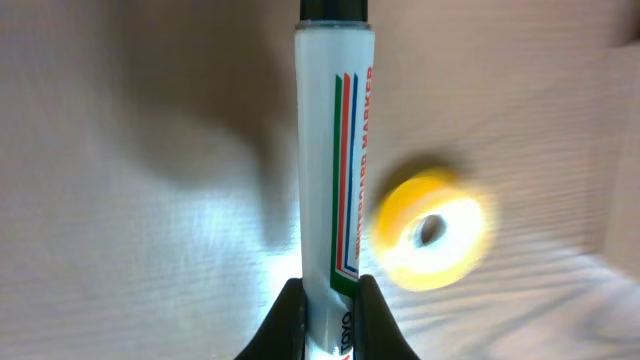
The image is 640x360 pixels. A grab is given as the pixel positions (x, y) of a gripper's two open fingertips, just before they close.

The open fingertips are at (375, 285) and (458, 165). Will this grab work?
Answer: Yes

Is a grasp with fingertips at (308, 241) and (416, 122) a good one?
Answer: No

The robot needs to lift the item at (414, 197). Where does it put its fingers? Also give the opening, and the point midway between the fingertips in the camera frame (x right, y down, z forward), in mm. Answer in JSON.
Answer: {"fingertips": [[374, 283], [468, 173]], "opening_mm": 77, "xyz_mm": [52, 26, 173]}

